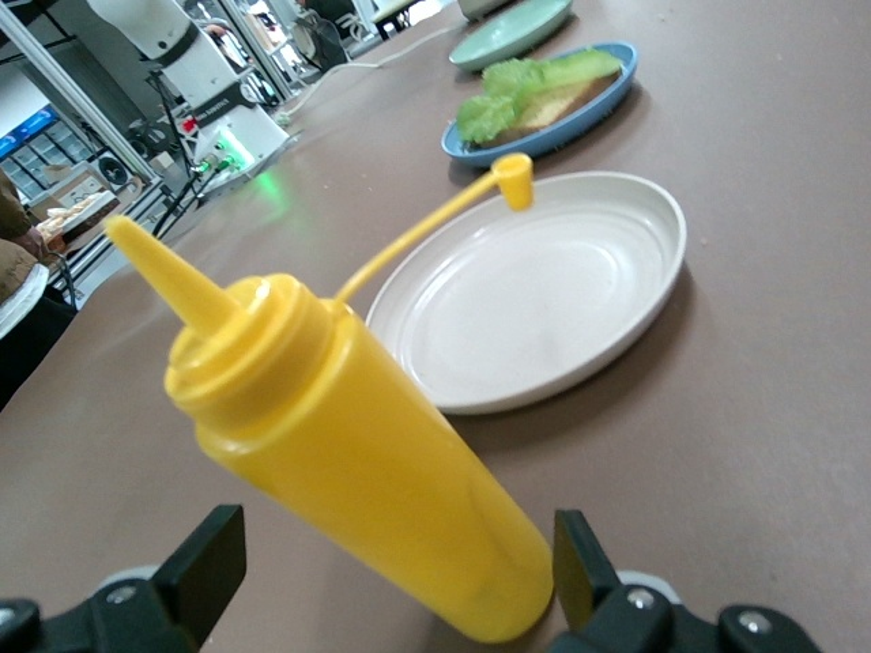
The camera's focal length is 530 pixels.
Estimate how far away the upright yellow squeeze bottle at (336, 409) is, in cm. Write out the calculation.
Real span ≈ 4.1 cm
Edges: (248, 479), (397, 363)
Span in the image = √((397 − 248)² + (479 − 363)²) = 189 px
Depth = focal length × real span ÷ span in the image = 530 × 4.1 ÷ 189 = 11.5 cm
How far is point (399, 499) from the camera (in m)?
0.127
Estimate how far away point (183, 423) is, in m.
0.416
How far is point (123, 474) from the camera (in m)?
0.405
